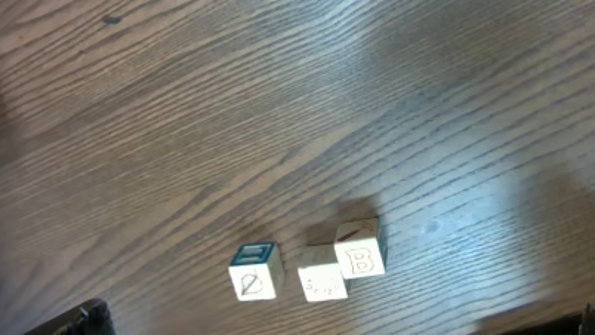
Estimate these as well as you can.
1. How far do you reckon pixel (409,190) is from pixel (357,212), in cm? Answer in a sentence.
The actual distance between pixel (409,190) and pixel (357,212) is close to 4.2 cm.
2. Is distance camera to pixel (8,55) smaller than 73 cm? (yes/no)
yes
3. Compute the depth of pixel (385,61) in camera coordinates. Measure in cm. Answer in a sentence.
From where the picture was taken, pixel (385,61) is about 30.3 cm away.
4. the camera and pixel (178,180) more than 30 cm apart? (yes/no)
yes
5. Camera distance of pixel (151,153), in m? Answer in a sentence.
The z-distance from the camera to pixel (151,153) is 0.369 m.
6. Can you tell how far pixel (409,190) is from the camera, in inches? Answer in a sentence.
In this image, the depth of pixel (409,190) is roughly 13.1 in.
